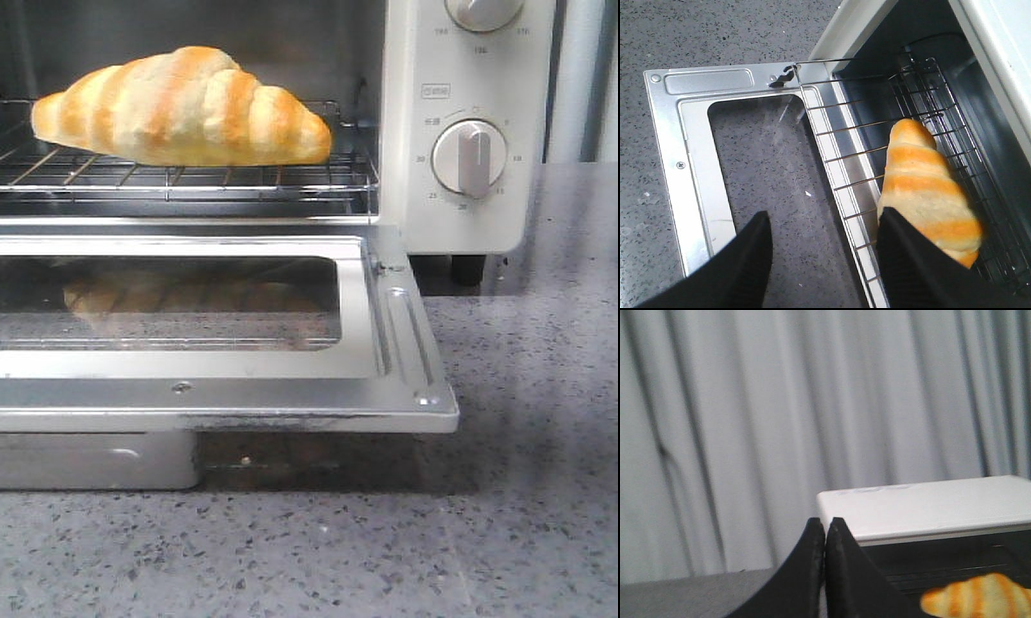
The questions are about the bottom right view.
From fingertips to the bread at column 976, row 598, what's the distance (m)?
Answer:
It measures 0.359 metres.
